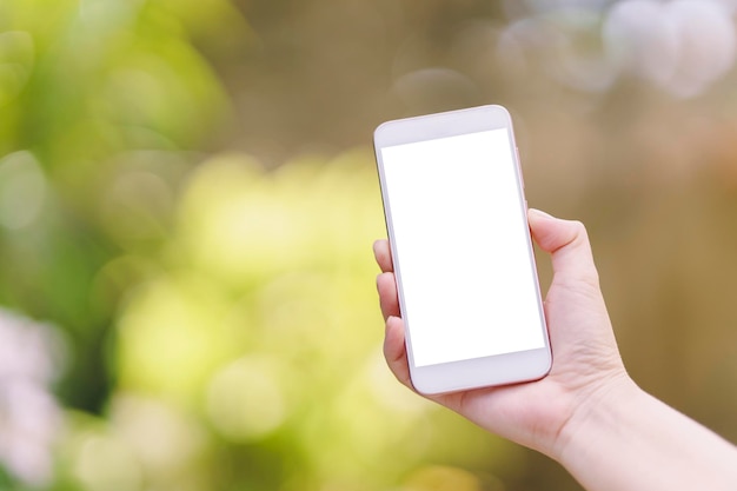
How far does the white smartphone at <462, 250> extend at its longest?
14.2 cm
Before the grasp: does the white smartphone at <462, 250> fit within a 10 cm grip aperture? Reply YES or NO.
YES
the depth at the white smartphone at <462, 250>?
58.2 cm
